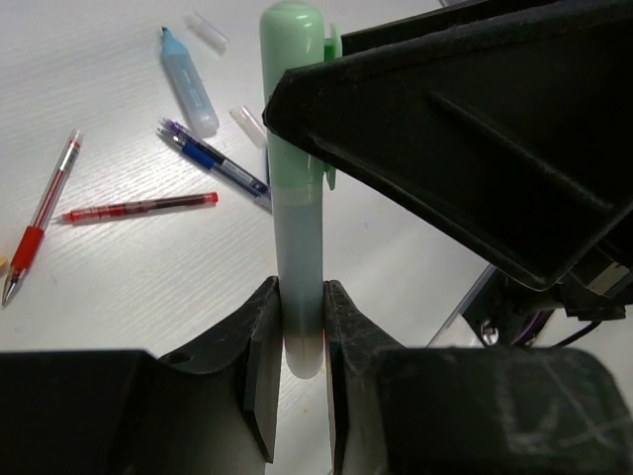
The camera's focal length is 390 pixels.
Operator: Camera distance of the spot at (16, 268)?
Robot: roughly 25.4cm
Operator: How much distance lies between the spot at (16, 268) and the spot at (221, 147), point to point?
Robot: roughly 18.2cm
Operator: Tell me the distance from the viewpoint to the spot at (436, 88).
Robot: roughly 8.0cm
